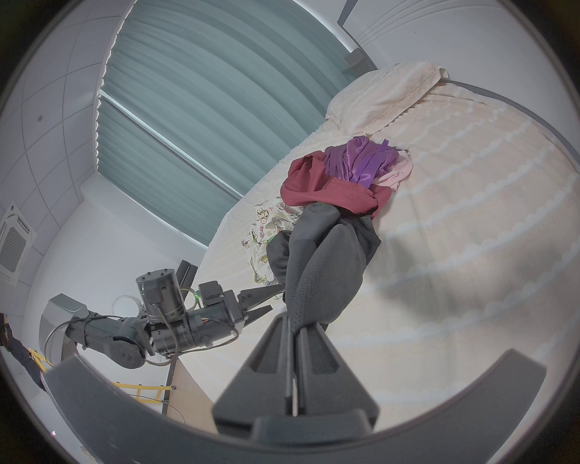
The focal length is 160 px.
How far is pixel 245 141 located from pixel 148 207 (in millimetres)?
2233

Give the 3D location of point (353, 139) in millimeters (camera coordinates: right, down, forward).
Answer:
(181, -262, 382)

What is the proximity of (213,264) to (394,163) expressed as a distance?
1.11 meters

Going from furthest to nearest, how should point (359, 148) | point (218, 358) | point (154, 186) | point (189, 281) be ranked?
point (189, 281), point (154, 186), point (218, 358), point (359, 148)

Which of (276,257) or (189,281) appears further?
(189,281)

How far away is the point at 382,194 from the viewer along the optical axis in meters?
0.26

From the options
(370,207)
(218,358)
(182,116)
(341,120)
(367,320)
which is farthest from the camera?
(182,116)

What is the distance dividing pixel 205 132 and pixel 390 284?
182.9 centimetres

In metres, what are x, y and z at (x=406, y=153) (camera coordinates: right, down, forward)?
(0.264, -0.176, 0.278)

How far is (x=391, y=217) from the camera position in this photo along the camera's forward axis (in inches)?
9.96

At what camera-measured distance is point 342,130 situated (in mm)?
578

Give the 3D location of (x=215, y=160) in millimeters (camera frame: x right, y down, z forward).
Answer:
(-817, -786, 1535)

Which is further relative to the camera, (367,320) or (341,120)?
(341,120)

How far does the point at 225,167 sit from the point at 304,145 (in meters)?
1.08

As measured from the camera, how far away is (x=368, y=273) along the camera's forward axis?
0.771 ft

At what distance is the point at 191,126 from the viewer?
4.054 ft

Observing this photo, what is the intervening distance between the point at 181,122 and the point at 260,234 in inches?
65.97

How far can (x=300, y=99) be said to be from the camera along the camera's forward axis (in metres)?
1.05

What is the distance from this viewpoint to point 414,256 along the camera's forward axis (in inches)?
7.45

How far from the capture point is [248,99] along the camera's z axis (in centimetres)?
106.6

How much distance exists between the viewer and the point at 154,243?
86.16 inches

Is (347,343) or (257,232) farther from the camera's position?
(257,232)

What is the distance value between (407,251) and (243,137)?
5.262 ft
